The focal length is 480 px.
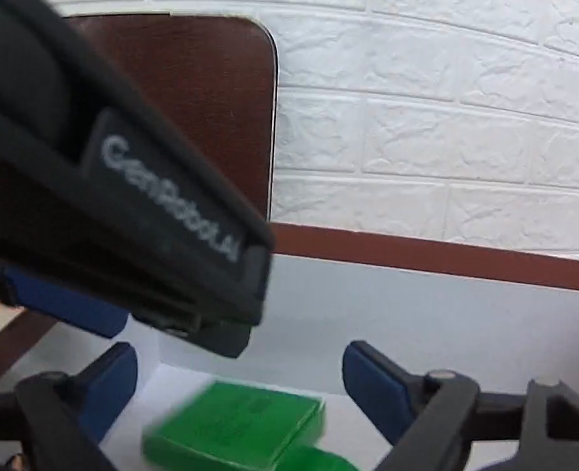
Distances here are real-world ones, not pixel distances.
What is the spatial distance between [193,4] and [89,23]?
8.8cm

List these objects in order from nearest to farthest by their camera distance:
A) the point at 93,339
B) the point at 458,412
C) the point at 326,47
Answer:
the point at 458,412
the point at 93,339
the point at 326,47

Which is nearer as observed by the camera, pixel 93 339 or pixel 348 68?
pixel 93 339

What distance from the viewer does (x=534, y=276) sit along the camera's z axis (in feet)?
0.747

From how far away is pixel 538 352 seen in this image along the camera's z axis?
0.238m

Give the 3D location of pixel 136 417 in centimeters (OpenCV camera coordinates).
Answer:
(-8.2, 10.0, 23.9)

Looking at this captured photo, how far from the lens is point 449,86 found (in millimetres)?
413

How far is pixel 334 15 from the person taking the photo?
380 millimetres

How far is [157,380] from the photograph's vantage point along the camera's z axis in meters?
0.267

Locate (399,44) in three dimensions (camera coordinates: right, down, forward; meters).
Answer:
(0.100, -0.169, 0.395)

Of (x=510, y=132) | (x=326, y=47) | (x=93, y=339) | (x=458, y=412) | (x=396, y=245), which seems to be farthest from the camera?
(x=510, y=132)

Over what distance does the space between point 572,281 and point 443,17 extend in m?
0.278

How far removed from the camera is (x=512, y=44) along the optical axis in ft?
1.336

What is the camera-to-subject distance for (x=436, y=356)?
24.6cm

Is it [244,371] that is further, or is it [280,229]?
[244,371]

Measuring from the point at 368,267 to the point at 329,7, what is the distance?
9.93 inches

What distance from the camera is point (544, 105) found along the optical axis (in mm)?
431

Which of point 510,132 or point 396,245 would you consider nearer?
point 396,245

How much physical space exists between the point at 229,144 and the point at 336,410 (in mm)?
225

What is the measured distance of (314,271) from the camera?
0.243 m

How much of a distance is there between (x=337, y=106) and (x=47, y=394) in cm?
36.7

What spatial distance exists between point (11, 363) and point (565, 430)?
160 millimetres

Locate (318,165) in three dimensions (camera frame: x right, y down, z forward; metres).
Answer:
(0.026, -0.062, 0.420)
